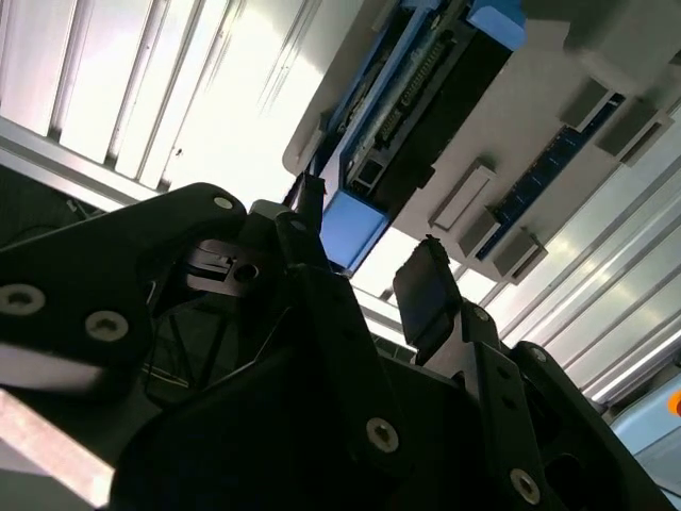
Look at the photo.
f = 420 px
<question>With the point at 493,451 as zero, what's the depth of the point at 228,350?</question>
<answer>Around 130.2 centimetres</answer>
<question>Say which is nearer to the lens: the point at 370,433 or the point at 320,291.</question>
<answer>The point at 370,433</answer>
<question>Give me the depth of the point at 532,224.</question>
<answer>Around 32.2 centimetres</answer>
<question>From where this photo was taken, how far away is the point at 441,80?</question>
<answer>Around 13.0 centimetres</answer>
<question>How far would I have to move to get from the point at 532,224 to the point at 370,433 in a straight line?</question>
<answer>Around 30.1 centimetres</answer>
